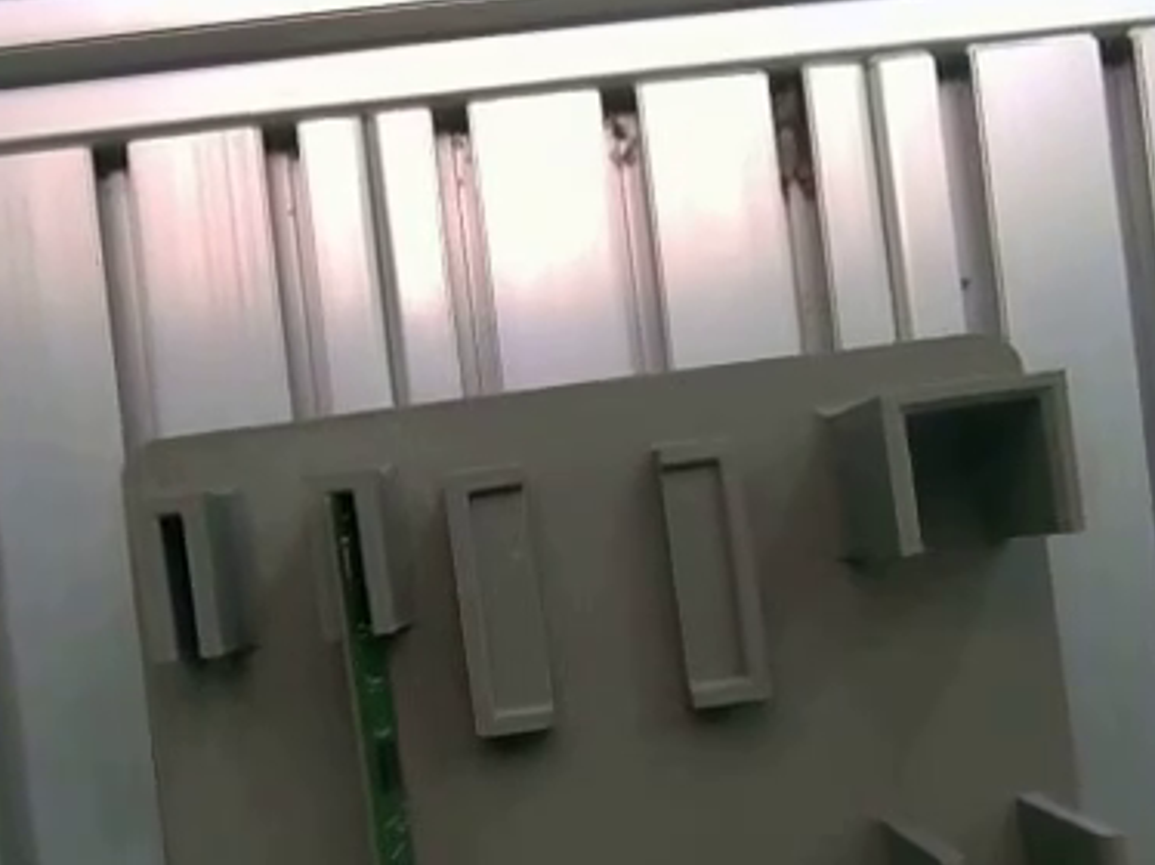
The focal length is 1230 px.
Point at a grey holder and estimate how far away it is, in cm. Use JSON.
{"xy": [940, 468], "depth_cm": 27.7}
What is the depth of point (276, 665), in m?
0.276
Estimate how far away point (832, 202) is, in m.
0.287
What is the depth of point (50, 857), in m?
0.282
